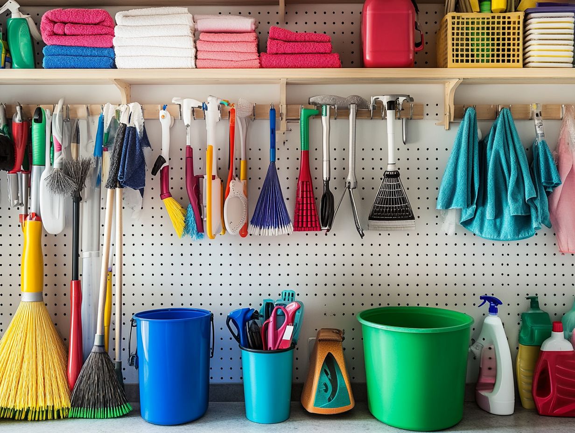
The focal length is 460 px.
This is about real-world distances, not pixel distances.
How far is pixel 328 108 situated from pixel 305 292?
2.22 ft

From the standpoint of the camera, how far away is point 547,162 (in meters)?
1.61

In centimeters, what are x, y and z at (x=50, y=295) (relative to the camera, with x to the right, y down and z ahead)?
(-88, 30, 171)

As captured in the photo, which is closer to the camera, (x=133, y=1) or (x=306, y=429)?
(x=306, y=429)

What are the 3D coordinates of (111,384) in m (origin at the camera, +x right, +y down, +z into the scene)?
(-0.58, 0.56, 1.51)

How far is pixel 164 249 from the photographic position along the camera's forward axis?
5.60ft

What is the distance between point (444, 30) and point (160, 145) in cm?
110

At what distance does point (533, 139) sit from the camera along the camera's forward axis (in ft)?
5.61

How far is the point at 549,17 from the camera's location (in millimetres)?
1526

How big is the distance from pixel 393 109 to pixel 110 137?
40.1 inches

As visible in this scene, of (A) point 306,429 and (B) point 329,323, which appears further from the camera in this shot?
(B) point 329,323

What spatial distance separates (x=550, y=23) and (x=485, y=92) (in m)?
0.29

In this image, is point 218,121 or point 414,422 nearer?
point 414,422

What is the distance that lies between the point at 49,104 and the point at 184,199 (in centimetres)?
61

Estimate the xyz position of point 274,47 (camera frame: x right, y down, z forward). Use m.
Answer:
(-0.04, -0.57, 1.55)

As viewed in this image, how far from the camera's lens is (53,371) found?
154 centimetres

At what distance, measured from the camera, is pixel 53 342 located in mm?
1594

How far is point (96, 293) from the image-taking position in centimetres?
168

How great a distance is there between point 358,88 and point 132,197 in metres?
0.92

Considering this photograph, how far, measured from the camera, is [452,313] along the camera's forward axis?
5.19 feet

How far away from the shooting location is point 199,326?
1.50 m
